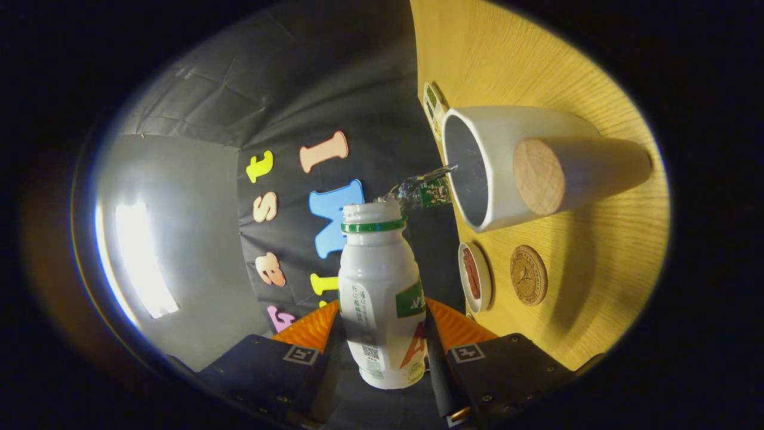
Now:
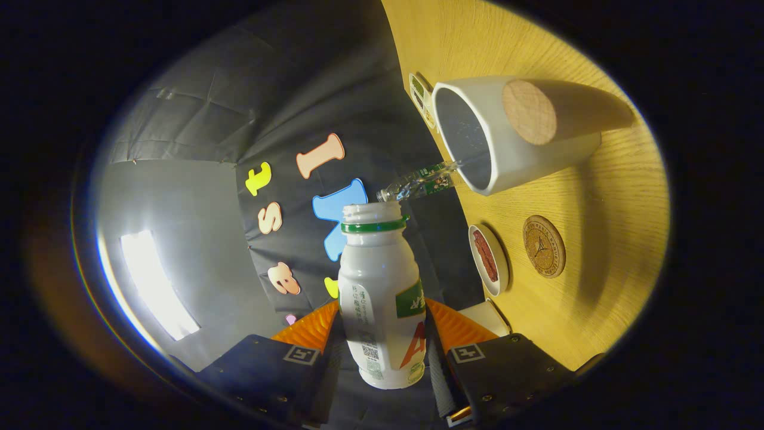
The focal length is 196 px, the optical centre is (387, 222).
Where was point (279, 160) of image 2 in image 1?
[283, 151]
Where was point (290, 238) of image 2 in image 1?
[282, 230]
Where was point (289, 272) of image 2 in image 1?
[276, 263]
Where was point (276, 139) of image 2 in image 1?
[282, 129]
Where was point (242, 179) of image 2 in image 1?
[243, 165]
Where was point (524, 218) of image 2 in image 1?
[514, 245]
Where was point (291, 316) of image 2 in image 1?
[272, 308]
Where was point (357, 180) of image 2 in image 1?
[356, 181]
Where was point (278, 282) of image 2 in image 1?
[264, 271]
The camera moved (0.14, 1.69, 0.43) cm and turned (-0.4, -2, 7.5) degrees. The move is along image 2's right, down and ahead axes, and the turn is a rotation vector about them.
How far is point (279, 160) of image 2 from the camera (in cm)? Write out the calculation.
Same point in image 1: (283, 151)
Lens distortion: too large to triangulate
Depth ≈ 94.0 cm
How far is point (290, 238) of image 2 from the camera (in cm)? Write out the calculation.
Same point in image 1: (282, 230)
Lens distortion: too large to triangulate
Depth ≈ 94.1 cm
